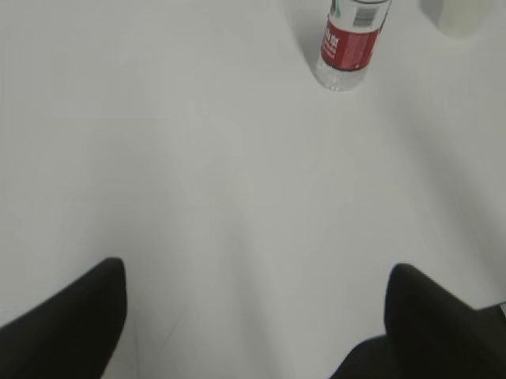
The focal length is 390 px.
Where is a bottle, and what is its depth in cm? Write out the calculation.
Position in the image: (356, 21)
Edges: (324, 34), (372, 48)
Apparent span = sqrt((372 - 324)^2 + (48 - 34)^2) = 50 px
Actual span: about 5.6 cm
Depth = focal length * actual span / apparent span = 390 * 5.6 / 50 = 43.7 cm
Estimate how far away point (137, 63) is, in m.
0.532
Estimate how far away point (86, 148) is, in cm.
45.1
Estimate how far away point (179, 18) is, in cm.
58.8
